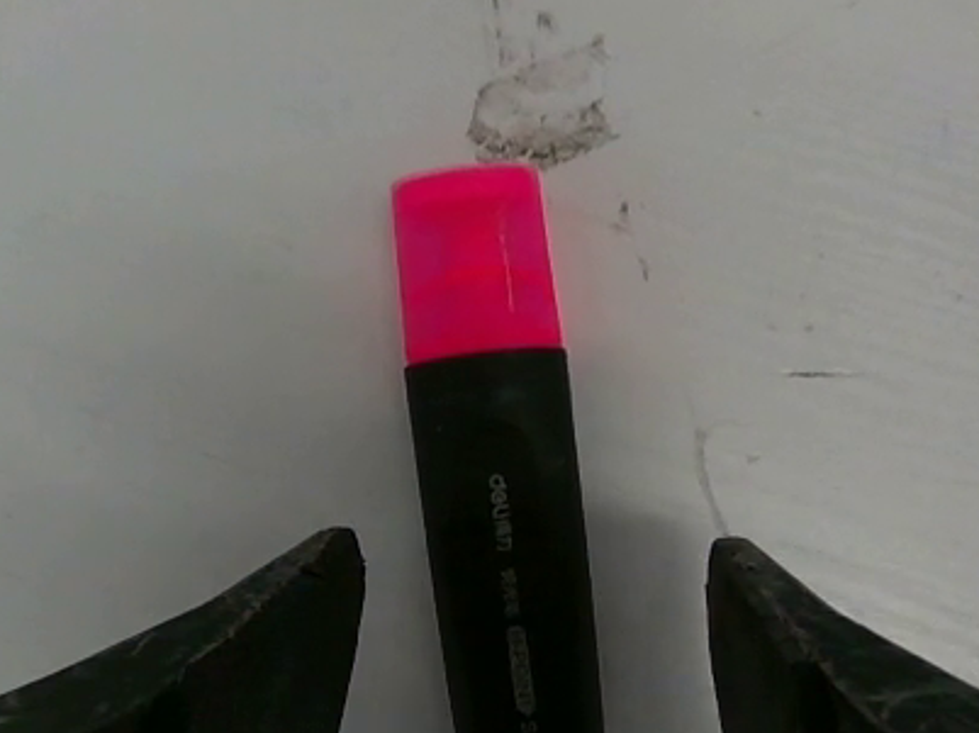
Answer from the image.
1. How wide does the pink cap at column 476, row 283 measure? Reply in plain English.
Something like 2.5 cm.
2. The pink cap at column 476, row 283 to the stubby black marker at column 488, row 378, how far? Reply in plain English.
Approximately 1.6 cm.
